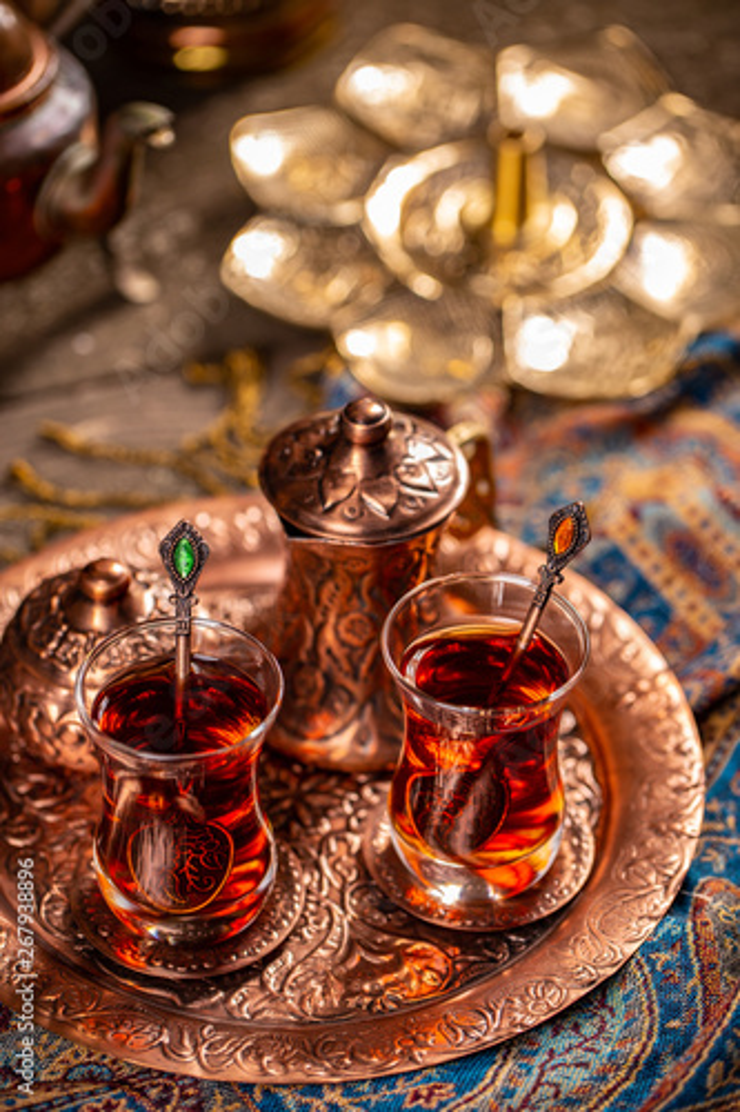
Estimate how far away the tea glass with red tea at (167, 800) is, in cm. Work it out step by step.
Edge pixels: (174, 619), (174, 942)
True size ≈ 9.4 cm
Apparent size = 942 - 619 = 323 px
Focal length ≈ 2610 px
Depth = focal length * true size / apparent size = 2610 * 9.4 / 323 = 76.0 cm
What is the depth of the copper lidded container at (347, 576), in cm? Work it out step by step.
Edge pixels: (380, 400), (288, 754)
True size ≈ 11.2 cm
Apparent size = sqrt((380 - 288)^2 + (754 - 400)^2) = 366 px
Depth = focal length * true size / apparent size = 2610 * 11.2 / 366 = 79.9 cm
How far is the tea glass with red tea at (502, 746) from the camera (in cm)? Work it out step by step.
Edge pixels: (479, 573), (479, 900)
True size ≈ 9.7 cm
Apparent size = 900 - 573 = 327 px
Depth = focal length * true size / apparent size = 2610 * 9.7 / 327 = 77.4 cm
